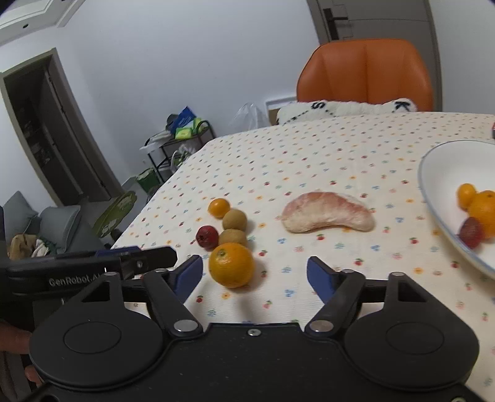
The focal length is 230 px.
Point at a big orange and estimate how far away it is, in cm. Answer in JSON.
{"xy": [231, 264], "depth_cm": 17.5}
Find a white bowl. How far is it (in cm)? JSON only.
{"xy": [435, 186], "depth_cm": 17.2}
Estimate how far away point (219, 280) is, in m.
0.179
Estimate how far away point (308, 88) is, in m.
0.708
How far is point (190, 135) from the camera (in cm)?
170.4
